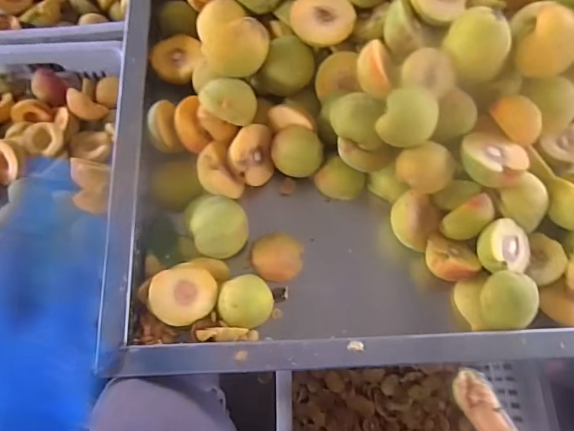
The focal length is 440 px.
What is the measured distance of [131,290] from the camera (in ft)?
1.40

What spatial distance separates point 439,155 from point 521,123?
0.10 m

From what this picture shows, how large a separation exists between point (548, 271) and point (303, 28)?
37.4 centimetres

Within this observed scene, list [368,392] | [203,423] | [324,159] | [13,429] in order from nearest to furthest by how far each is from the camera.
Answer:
[13,429] < [203,423] < [324,159] < [368,392]

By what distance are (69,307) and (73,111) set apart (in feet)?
1.96

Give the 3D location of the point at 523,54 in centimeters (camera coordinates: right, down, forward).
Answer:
(25.5, -17.3, 48.4)

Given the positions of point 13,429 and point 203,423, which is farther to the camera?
point 203,423

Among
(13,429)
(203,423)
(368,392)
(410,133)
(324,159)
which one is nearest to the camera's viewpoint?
(13,429)

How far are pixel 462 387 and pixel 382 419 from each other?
473mm

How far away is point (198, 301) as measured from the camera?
0.44m

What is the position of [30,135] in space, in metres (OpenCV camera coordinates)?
(-0.402, -0.125, 0.690)

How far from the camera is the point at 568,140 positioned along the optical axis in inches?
20.78

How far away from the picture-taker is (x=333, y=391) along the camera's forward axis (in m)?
0.77

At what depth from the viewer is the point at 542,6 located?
0.47 metres

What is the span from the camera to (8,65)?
0.77 meters

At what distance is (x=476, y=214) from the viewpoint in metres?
0.46

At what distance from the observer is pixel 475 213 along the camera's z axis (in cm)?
46.2

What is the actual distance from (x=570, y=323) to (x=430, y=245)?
0.15 m

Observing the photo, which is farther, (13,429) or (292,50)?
(292,50)

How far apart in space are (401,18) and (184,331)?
0.40m

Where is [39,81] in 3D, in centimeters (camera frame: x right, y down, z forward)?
(-41.9, -22.6, 74.8)

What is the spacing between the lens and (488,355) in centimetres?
43.4
